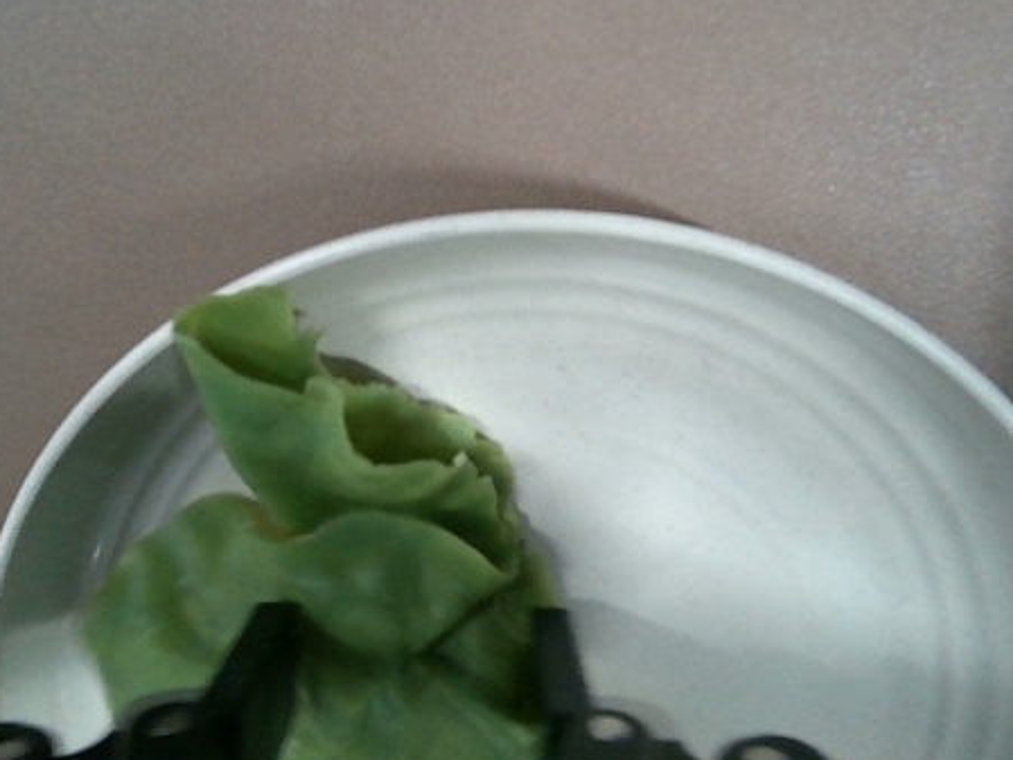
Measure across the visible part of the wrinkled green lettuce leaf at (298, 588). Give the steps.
Real size ≈ 7.6 cm
Edge pixels: (110, 574), (533, 606)
Size in pixels = √((533 - 110)² + (606 - 574)²) = 424 px
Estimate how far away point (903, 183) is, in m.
0.14
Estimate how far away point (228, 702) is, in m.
0.13
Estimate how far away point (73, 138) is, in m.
0.15
